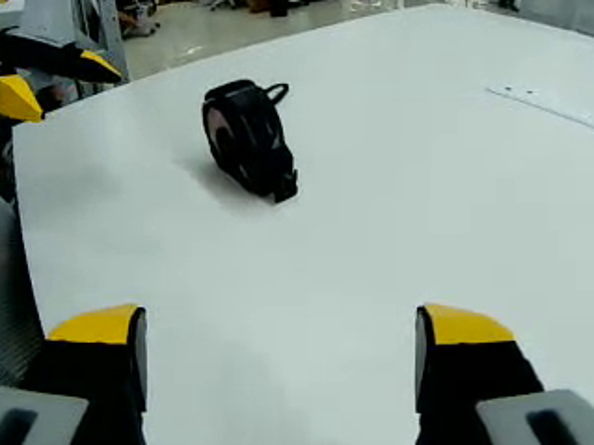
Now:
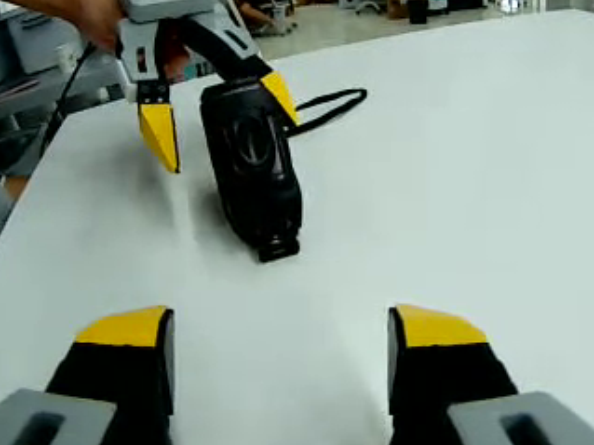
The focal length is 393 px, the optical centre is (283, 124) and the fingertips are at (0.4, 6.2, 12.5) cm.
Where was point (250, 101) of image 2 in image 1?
[254, 100]
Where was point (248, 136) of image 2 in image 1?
[266, 121]
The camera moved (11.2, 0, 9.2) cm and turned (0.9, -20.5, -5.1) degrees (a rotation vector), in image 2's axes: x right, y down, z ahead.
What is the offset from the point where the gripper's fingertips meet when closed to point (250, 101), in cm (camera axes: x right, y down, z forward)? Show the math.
Same point in image 1: (254, 100)
Lens distortion: small
Corrected for the turn = (254, 100) rotated by (-0.9, 20.5, 5.1) degrees = (400, 109)
Parallax in x = 400 − 250 = 150 px
Pixels from centre = 400 − 283 = 117 px
Depth = (focal length × move right − pixels from centre × move ahead) / parallax = (393 × 11.2 − 117 × 9.2) / 150 = (4401.6 − 1076.4) / 150 = 3325.2 / 150 = 22.2 cm
Right of the camera = (x − centre x) × depth / focal length = (250 − 283) × 22.2 / 393 = -1.9 cm
Down from the camera = (y − centre y) × depth / focal length = (101 − 124) × 22.2 / 393 = -1.3 cm
Offset = (right, down, depth) − fingertips = (-1.9, -1.3, 22.2) − (0.4, 6.2, 12.5) = (-2.3, -7.5, 9.7) cm
Is that point where the fingertips would close? no
